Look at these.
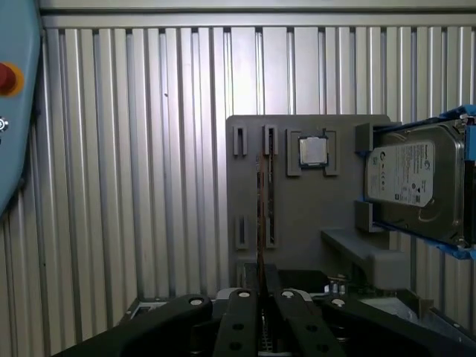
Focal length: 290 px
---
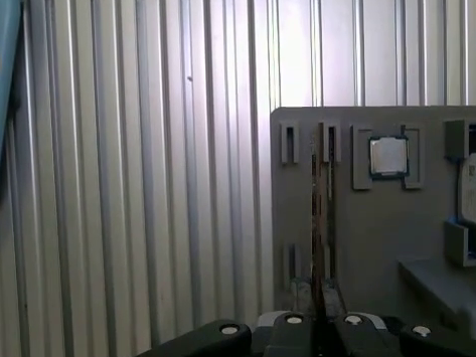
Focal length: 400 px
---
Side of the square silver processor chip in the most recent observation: right.
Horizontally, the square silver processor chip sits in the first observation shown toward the right.
